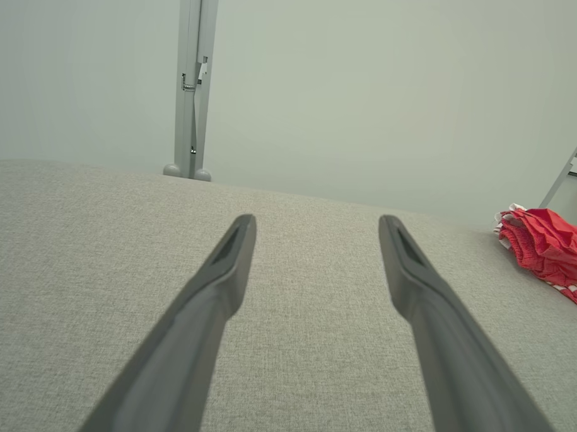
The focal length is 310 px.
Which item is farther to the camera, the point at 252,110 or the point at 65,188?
the point at 252,110

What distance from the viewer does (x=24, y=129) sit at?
0.674 m

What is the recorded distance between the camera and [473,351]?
6.0 centimetres

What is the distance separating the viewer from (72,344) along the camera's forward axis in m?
0.209

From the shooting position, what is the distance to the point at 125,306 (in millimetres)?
240

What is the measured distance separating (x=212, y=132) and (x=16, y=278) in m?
0.515

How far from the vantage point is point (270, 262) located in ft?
1.017

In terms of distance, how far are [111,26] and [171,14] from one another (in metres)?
0.118

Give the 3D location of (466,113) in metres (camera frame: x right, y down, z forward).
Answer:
(0.423, -0.245, 0.687)

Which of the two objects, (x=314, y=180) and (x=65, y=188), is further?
(x=314, y=180)

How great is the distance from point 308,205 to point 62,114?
594 millimetres

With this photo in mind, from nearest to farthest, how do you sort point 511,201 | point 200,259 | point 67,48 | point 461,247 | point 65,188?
point 200,259 → point 65,188 → point 461,247 → point 67,48 → point 511,201

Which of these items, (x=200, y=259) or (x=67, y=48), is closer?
(x=200, y=259)

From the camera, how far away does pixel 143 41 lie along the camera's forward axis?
1.964 feet

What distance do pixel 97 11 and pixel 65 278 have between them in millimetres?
571

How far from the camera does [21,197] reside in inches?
13.26

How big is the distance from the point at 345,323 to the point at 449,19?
66.6 centimetres

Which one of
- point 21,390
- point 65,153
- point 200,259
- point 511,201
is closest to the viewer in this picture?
point 21,390

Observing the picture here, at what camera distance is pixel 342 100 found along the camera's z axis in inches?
26.39

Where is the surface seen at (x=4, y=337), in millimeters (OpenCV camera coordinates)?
(-188, 81, 204)

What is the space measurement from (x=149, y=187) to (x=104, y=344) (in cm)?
23.4

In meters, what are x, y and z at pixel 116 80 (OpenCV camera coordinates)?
(-0.354, -0.281, 0.632)

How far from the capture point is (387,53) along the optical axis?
0.625 metres
